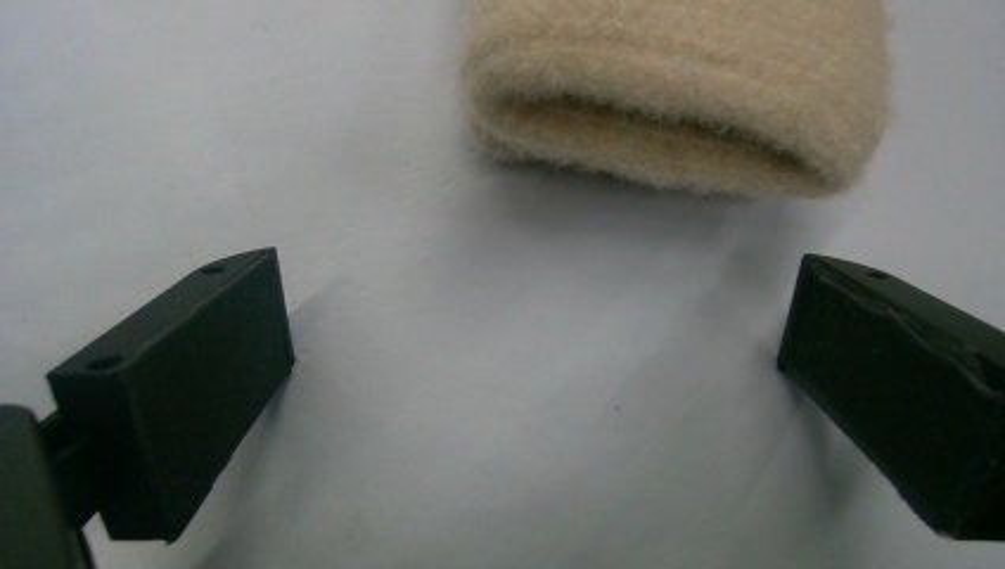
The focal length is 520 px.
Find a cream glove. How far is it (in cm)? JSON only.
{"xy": [702, 96], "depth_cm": 7.8}
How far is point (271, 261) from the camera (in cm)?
8.1
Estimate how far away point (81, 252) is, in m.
0.104
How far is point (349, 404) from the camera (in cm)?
9.3
